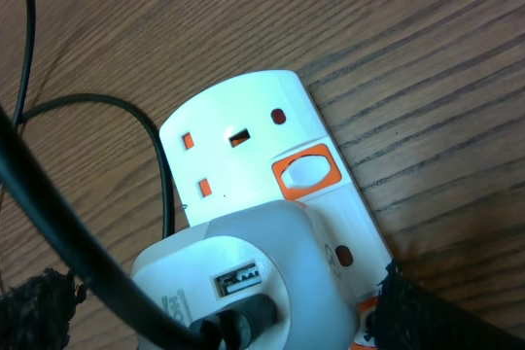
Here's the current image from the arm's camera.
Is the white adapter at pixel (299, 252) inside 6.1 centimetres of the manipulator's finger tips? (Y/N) Y
